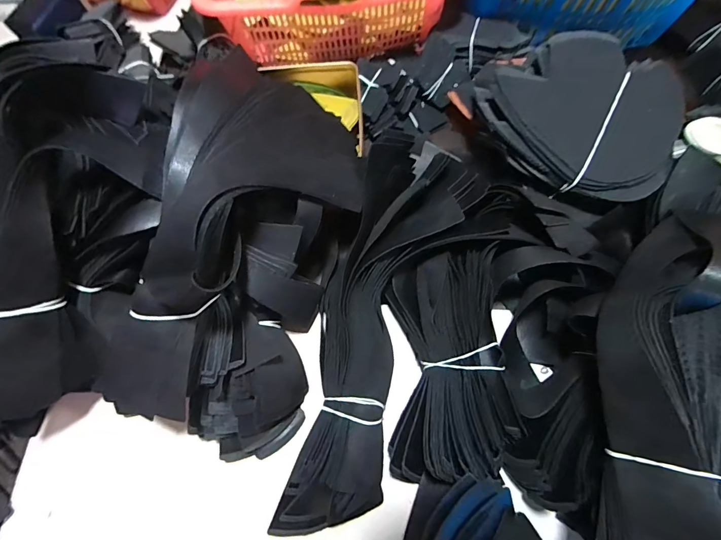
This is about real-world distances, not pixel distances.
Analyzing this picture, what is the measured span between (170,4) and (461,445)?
891 mm

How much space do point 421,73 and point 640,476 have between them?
0.554m

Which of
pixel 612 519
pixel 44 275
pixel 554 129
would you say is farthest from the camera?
pixel 554 129

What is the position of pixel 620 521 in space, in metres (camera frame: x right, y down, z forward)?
(0.202, 0.195, 0.292)

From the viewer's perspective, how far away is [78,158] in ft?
1.354

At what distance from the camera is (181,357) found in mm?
359

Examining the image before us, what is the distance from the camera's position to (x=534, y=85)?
1.454 ft

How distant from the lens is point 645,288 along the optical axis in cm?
33.4

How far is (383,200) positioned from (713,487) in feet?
1.296

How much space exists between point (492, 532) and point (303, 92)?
547mm

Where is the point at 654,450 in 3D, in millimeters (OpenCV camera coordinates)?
(228, 140, 292)

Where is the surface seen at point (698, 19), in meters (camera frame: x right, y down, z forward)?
(0.557, -0.413, 0.621)

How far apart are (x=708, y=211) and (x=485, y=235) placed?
0.247 m

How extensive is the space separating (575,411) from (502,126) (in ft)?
1.056

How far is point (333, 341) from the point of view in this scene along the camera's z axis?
1.432 feet

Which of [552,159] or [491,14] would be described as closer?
[552,159]

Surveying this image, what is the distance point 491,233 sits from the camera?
0.437 meters

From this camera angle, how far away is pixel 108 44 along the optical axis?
610mm

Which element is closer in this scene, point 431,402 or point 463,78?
point 431,402

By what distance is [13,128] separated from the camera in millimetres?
345

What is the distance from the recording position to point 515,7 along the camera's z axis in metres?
0.567

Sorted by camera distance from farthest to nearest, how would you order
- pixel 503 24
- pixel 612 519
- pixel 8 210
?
1. pixel 503 24
2. pixel 8 210
3. pixel 612 519

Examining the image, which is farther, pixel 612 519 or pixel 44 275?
pixel 44 275
